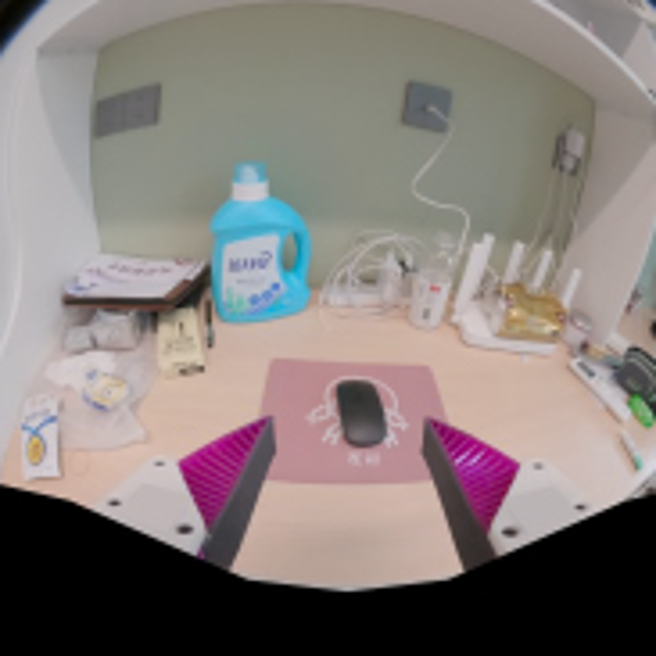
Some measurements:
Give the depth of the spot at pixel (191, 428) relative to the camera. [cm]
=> ~38 centimeters
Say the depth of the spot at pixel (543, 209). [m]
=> ~0.57 meters
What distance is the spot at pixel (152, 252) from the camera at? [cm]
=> ~61 centimeters
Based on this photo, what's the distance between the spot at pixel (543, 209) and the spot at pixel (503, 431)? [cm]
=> ~53 centimeters
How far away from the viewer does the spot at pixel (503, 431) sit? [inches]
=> ~16 inches
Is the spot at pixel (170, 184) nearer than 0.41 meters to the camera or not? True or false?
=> false
